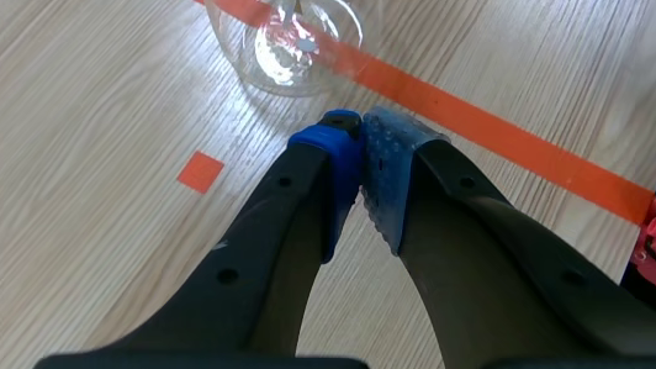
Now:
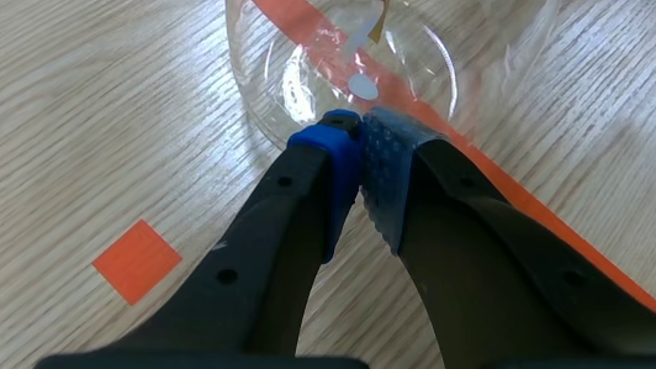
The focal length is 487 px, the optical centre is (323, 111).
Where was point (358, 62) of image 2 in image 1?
[298, 28]
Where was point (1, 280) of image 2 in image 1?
[131, 200]
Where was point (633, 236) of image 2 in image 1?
[481, 85]
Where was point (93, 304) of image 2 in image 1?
[183, 198]
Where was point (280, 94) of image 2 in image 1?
[257, 60]
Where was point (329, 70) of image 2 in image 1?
[283, 39]
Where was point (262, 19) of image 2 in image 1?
[233, 20]
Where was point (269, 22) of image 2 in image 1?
[238, 21]
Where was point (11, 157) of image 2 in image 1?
[113, 138]
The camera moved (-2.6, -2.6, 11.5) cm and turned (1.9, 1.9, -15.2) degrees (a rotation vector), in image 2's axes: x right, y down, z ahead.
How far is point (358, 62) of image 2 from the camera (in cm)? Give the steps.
Match in image 1: (298, 28)
Lens distortion: small
Corrected for the turn = (298, 28) rotated by (-1.9, -1.9, 15.2) degrees = (303, 38)
Parallax in x = 303 − 358 = -55 px
Pixels from centre = 303 − 323 = -20 px
Depth = (focal length × move right − pixels from centre × move ahead) / parallax = (487 × (-2.6) − (-20) × 11.5) / (-55) = (-1266.2 − (-230)) / (-55) = -1036.2 / (-55) = 18.8 cm
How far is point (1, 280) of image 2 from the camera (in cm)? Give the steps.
Match in image 1: (131, 200)
Lens distortion: small
Corrected for the turn = (131, 200) rotated by (-1.9, -1.9, 15.2) degrees = (92, 161)
Parallax in y = 161 − 280 = -119 px
Pixels from centre = 161 − 111 = 50 px
Depth = (focal length × move down − pixels from centre × move ahead) / parallax = (487 × (-2.6) − 50 × 11.5) / (-119) = (-1266.2 − 575) / (-119) = -1841.2 / (-119) = 15.5 cm
